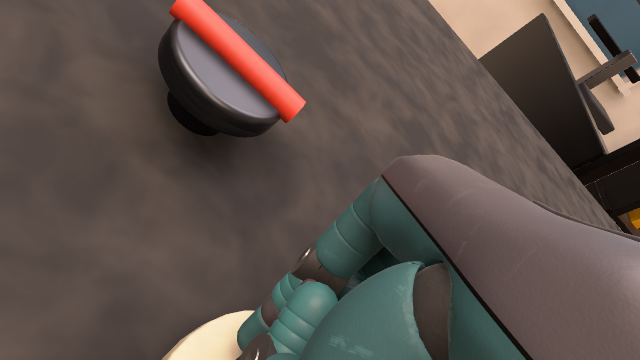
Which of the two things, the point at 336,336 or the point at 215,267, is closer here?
the point at 336,336

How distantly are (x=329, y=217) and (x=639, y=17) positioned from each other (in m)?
3.810

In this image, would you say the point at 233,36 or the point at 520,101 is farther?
the point at 520,101

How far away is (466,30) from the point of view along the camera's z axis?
11.579 feet

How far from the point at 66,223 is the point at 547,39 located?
2619 millimetres

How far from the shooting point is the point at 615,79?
3358 mm

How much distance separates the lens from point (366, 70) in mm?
429

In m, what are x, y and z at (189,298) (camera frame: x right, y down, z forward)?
(-0.056, 0.051, 0.187)

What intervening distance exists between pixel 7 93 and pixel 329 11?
0.323m

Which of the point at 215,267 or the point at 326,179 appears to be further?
the point at 326,179

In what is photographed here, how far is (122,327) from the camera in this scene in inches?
6.44

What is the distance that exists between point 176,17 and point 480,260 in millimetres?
187

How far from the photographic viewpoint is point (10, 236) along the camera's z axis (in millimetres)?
153

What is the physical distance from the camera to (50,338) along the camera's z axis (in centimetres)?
14.7

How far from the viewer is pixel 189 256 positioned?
197 mm

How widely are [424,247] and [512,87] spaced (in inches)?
94.34

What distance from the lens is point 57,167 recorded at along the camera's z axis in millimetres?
176

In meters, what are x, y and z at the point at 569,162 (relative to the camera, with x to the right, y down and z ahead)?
(0.867, -0.061, 1.527)

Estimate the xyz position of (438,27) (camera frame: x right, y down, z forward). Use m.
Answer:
(0.190, -0.244, 0.704)

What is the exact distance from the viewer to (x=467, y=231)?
82 mm

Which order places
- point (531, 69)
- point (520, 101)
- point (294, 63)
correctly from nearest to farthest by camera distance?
point (294, 63)
point (520, 101)
point (531, 69)

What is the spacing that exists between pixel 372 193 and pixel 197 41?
0.129 meters

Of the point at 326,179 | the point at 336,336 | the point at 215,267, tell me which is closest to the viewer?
the point at 336,336
